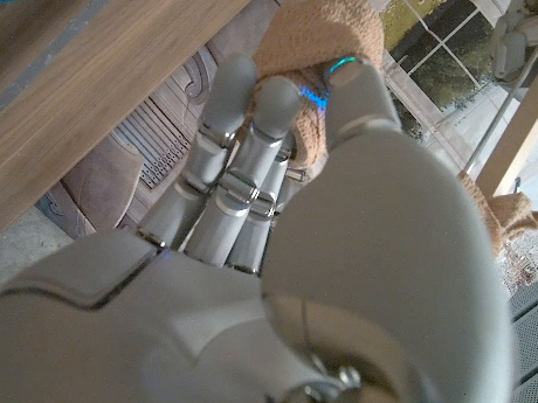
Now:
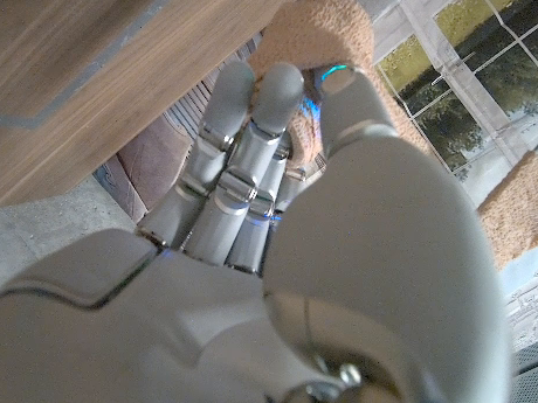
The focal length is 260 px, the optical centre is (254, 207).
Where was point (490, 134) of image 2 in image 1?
[429, 129]
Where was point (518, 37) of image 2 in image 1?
[441, 41]
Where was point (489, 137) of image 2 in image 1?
[428, 132]
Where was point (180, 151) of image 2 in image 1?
[133, 171]
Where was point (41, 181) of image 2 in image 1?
out of view
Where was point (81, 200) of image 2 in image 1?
[23, 235]
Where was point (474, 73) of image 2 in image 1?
[408, 74]
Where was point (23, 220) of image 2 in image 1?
out of view
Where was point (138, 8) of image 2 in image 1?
[59, 24]
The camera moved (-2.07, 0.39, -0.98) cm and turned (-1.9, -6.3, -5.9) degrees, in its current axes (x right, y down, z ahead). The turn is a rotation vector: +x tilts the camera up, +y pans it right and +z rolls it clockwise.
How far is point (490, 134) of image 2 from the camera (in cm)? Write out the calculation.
Same point in image 1: (429, 129)
Lens distortion: small, but non-square pixels can throw off triangulation
Estimated depth ≈ 48.8 cm
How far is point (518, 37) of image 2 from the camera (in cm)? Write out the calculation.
Same point in image 1: (441, 41)
Lens distortion: small, but non-square pixels can throw off triangulation
Estimated depth ≈ 46.1 cm
